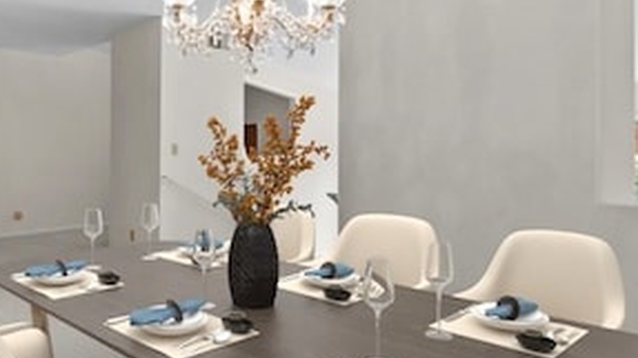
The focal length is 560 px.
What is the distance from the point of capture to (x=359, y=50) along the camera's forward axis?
3.70 meters

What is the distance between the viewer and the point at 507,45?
309 cm

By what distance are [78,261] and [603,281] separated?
6.29 feet

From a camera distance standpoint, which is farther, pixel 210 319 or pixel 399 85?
pixel 399 85

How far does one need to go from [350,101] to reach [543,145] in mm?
1244

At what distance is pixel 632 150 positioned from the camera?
10.1 ft

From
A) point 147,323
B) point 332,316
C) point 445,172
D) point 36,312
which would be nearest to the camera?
point 147,323

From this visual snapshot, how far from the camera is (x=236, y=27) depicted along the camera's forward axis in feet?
7.30

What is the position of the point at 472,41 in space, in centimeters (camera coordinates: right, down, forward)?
(81, -77, 321)

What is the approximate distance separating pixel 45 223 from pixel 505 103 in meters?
6.05

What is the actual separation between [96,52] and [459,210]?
595 cm

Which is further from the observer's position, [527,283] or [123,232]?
[123,232]

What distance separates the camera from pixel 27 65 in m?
6.58

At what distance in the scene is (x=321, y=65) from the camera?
7.04 metres

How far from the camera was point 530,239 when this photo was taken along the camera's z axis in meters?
2.23

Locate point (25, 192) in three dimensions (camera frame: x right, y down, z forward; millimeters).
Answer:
(-3806, 173, 6681)

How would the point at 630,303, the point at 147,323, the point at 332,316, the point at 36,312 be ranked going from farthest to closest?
1. the point at 630,303
2. the point at 36,312
3. the point at 332,316
4. the point at 147,323

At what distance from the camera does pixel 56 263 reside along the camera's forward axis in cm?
204

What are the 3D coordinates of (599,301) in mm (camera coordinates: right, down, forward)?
(899, 396, 2038)

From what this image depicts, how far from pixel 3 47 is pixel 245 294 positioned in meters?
6.13

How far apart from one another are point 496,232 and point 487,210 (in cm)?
13

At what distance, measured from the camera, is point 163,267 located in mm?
2244
